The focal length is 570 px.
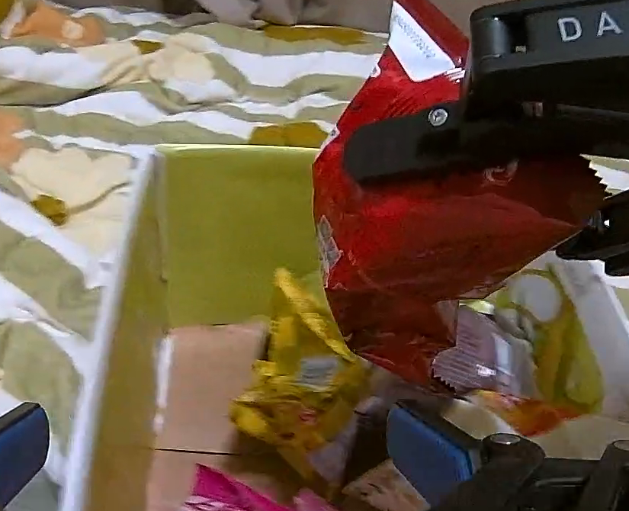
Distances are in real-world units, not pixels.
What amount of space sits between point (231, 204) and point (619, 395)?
237 millimetres

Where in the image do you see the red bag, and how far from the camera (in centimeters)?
(418, 238), 14.4 centimeters

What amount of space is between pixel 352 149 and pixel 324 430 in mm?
170

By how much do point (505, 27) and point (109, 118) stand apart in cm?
83.3

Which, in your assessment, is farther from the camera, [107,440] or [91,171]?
[91,171]

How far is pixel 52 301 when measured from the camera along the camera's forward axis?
1.754 ft

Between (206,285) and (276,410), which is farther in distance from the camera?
(206,285)

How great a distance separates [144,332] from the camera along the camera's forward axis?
0.899 feet

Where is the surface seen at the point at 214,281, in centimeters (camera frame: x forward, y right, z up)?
(34.7, -6.1, -1.6)

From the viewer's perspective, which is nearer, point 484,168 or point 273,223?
point 484,168

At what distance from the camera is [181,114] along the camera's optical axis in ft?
2.849

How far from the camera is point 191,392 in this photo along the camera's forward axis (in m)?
0.325

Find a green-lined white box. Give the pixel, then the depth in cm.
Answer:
[219, 207], 32.2 cm

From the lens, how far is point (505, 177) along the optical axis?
0.429 feet

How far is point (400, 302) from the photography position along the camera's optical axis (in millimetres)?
164

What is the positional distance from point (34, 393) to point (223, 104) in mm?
603

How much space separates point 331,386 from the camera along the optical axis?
11.02 inches

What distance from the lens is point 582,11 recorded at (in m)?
0.092

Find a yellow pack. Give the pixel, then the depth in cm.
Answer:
(295, 381), 28.7 cm

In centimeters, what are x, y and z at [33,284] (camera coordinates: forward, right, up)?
(54.0, -29.0, -2.9)
